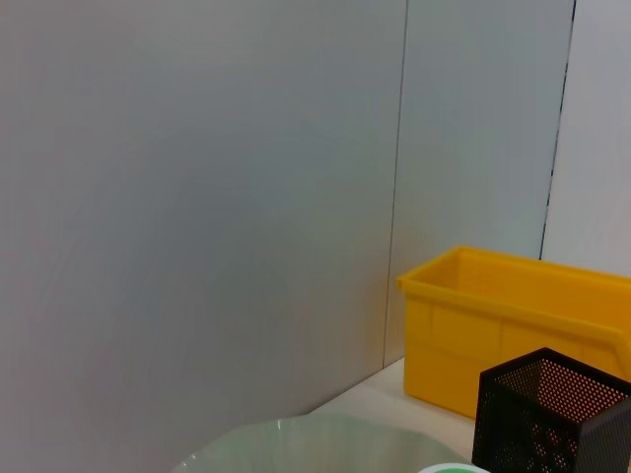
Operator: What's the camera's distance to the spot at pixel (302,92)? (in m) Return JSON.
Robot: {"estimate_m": 0.451}
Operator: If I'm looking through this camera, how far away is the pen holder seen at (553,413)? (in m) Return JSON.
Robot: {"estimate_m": 0.350}
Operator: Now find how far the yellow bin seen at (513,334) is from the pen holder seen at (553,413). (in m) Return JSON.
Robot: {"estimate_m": 0.139}
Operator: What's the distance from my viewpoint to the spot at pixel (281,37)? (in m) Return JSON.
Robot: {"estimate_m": 0.425}
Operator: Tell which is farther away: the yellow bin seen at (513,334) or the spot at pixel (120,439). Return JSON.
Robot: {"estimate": "yellow bin seen at (513,334)"}
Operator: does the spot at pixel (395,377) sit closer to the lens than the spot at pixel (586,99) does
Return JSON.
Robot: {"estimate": true}
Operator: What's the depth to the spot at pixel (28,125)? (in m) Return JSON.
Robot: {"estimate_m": 0.306}
